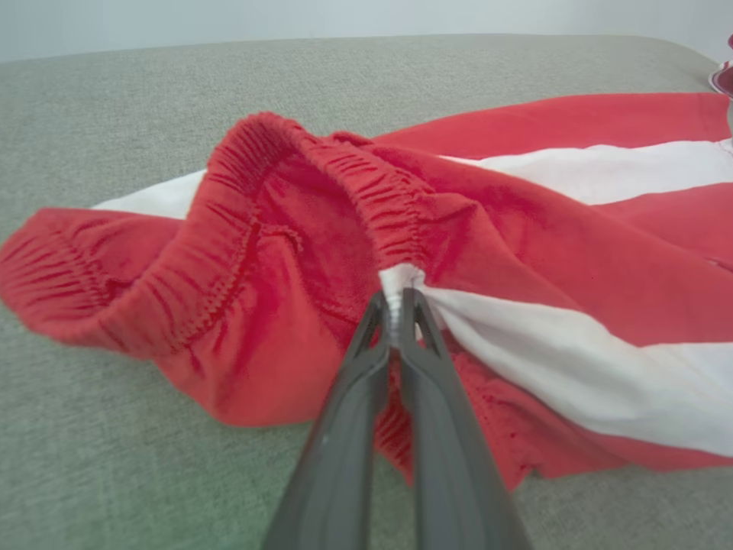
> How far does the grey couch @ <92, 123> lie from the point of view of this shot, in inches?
7.3
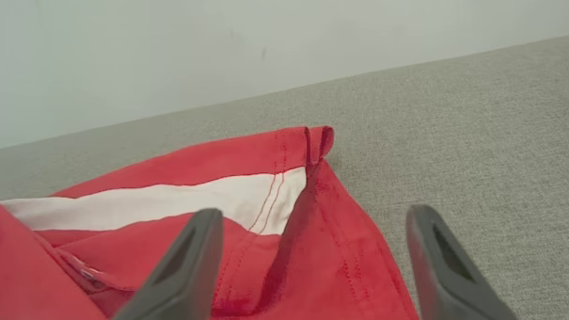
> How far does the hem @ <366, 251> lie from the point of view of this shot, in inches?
8.4
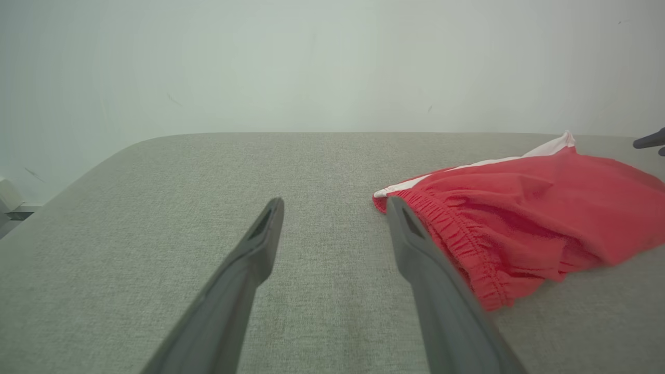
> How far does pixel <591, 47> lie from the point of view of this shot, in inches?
20.3
